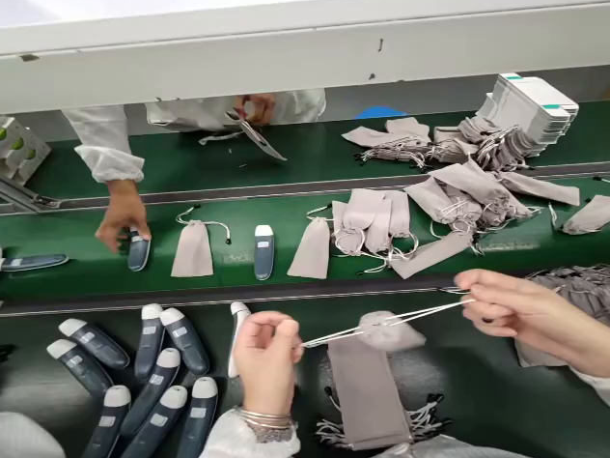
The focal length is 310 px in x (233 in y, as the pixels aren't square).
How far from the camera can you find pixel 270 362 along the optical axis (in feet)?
0.97

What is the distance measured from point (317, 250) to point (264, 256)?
11.6cm

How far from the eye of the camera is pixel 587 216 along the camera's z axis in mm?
596

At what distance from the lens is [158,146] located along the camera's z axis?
1.02 metres

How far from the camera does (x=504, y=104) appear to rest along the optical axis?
0.82m

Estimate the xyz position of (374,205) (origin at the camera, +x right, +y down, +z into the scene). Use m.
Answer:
(0.151, -0.066, 0.658)

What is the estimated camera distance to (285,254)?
65.5cm

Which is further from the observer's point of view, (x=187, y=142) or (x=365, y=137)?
(x=187, y=142)

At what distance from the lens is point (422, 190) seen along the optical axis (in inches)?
26.88

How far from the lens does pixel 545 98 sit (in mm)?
704

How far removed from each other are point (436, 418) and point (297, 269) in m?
0.39

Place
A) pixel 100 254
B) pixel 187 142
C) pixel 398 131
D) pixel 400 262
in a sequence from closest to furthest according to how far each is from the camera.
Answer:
pixel 400 262 < pixel 100 254 < pixel 398 131 < pixel 187 142

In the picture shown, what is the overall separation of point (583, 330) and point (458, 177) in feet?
1.61

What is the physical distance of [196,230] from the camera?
691 millimetres

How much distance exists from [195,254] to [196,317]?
0.18m

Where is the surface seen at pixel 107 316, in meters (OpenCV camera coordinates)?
(-0.397, 0.236, 0.620)

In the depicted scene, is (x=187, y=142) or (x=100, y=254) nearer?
(x=100, y=254)

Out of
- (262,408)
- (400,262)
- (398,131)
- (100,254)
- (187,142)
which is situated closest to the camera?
(262,408)

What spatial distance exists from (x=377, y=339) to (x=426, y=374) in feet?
0.86

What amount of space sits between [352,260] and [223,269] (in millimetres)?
270

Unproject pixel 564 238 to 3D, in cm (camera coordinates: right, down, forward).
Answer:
(55.6, 2.5, 61.9)

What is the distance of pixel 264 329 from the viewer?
34.2 cm

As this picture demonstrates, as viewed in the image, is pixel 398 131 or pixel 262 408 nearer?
pixel 262 408
